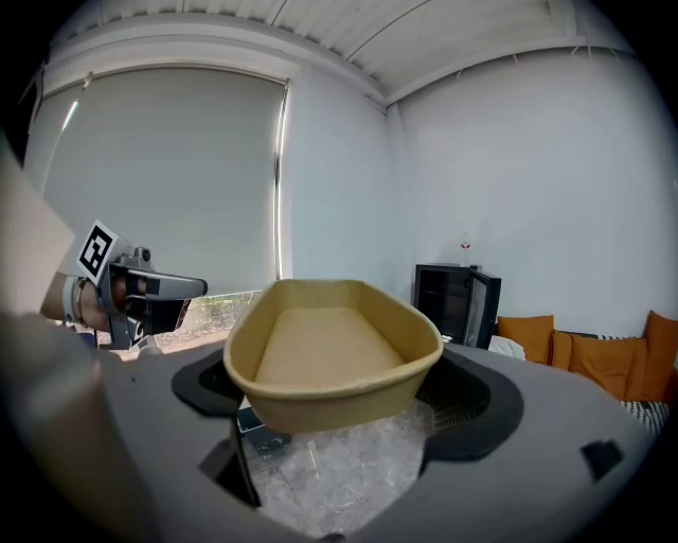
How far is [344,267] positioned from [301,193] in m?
0.534

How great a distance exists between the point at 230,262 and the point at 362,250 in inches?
34.28

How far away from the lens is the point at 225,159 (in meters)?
0.725

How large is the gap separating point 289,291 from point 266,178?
1.019m

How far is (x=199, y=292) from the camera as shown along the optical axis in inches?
6.57

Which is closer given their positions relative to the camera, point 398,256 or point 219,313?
point 219,313

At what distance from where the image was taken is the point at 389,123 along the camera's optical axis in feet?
4.283

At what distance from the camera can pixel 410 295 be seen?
1337 millimetres

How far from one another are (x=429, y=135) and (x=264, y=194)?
148.4cm

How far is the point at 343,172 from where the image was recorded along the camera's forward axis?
1.014 metres

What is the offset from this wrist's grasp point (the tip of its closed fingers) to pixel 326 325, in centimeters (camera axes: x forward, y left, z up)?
(4.8, 0.6, -0.4)

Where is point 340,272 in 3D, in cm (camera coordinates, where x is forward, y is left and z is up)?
(103.8, -0.4, -2.4)

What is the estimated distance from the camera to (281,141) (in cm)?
89.9

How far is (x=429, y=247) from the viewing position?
125.0cm

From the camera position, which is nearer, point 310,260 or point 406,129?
point 310,260

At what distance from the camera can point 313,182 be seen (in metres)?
0.882

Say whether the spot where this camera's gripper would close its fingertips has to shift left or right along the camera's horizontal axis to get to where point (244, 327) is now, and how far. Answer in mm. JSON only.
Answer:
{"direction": "left", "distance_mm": 53}

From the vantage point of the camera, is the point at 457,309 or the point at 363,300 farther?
the point at 457,309

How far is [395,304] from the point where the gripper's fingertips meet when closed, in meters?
0.061

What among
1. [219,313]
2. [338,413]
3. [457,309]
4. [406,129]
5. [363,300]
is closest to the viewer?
[338,413]

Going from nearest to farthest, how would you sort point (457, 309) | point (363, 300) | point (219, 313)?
point (363, 300) < point (219, 313) < point (457, 309)

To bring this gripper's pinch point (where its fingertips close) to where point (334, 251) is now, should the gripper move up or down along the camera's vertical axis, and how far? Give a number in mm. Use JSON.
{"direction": "up", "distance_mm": 156}

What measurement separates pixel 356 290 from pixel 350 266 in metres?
0.898

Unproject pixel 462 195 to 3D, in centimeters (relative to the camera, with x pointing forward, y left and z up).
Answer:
(98.7, -93.6, 55.6)

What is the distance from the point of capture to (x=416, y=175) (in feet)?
4.109

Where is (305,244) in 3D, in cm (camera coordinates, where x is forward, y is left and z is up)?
(87.9, 19.3, 13.4)

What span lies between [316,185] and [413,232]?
909 millimetres
